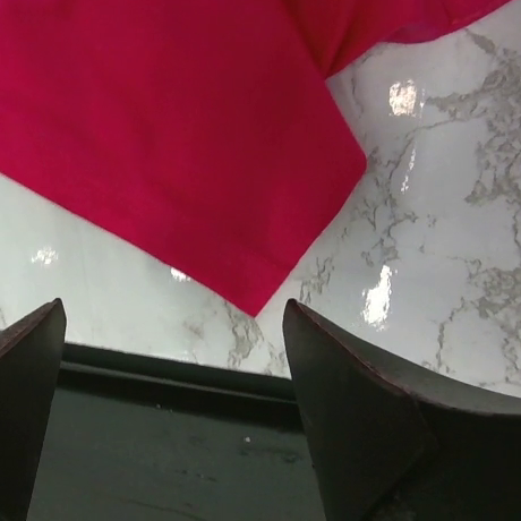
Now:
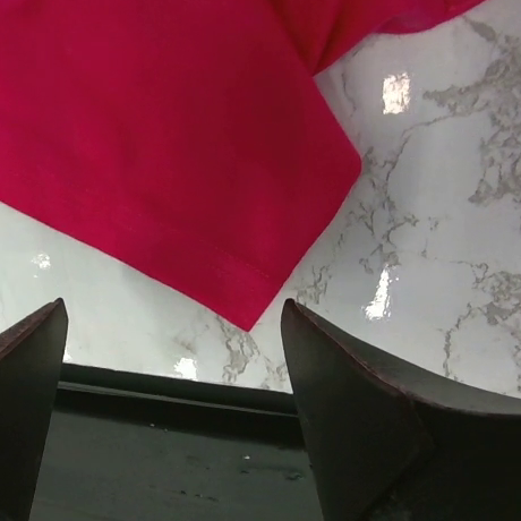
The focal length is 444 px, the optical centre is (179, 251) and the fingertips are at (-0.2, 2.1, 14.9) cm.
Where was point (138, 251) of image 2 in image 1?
[153, 237]
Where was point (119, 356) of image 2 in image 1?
[129, 339]
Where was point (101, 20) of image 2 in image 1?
[128, 21]
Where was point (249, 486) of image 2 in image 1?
[248, 468]
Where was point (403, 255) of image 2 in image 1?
[402, 249]
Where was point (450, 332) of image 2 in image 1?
[443, 324]
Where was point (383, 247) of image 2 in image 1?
[384, 241]
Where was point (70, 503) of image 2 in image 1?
[74, 480]
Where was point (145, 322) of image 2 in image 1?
[156, 306]
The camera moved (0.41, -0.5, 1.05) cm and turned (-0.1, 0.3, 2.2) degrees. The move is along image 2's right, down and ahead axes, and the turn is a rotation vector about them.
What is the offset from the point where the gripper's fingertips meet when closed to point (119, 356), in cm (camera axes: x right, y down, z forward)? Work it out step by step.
Same point in image 1: (129, 339)
Lens distortion: small
With the camera's turn undone = (129, 339) rotated by (0.1, -0.3, -2.2) degrees = (130, 340)
Shift in y = 340 - 356 = -16 px
Pixels from centre = 340 - 251 = 89 px
Depth = (focal length · move down - pixels from centre · move ahead) / shift = (444 · (-0.5) - 89 · 1.05) / (-16) = (-222 - 93.45) / (-16) = -315.45 / (-16) = 19.7 cm
Right of the camera = (x - centre x) · depth / focal length = (119 - 179) · 19.7 / 444 = -2.7 cm
Down from the camera = (y - centre y) · depth / focal length = (356 - 251) · 19.7 / 444 = 4.7 cm
From the fingertips = (right, down, depth) - fingertips = (-2.7, 4.7, 19.7) - (-0.2, 2.1, 14.9) = (-2.5, 2.6, 4.8) cm
Is that point where the fingertips would close? no
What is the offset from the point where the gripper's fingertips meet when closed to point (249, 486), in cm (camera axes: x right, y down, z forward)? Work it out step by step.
Same point in image 1: (248, 468)
Lens distortion: small
With the camera's turn undone = (248, 468) rotated by (0.1, -0.3, -2.2) degrees = (254, 464)
Shift in y = 464 - 486 = -22 px
Pixels from centre = 464 - 251 = 213 px
Depth = (focal length · move down - pixels from centre · move ahead) / shift = (444 · (-0.5) - 213 · 1.05) / (-22) = (-222 - 223.65) / (-22) = -445.65 / (-22) = 20.3 cm
Right of the camera ≈ 3.3 cm
Down from the camera ≈ 10.9 cm
From the fingertips = (right, down, depth) - fingertips = (3.3, 10.9, 20.3) - (-0.2, 2.1, 14.9) = (3.5, 8.8, 5.4) cm
Is that point where the fingertips would close? no
